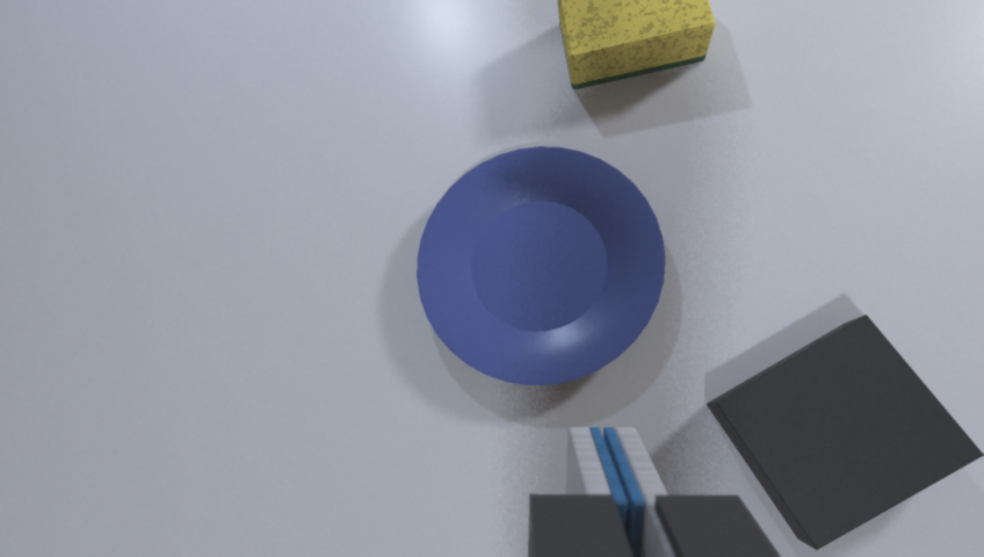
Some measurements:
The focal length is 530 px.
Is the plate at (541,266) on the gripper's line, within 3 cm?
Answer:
Yes.
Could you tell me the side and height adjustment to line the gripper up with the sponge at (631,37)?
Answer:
7.1 cm right; 14.7 cm up.
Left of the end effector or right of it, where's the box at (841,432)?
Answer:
Right.
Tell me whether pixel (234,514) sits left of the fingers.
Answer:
Yes.
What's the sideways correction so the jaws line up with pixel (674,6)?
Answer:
10.1 cm right.
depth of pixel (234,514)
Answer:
37.8 cm.
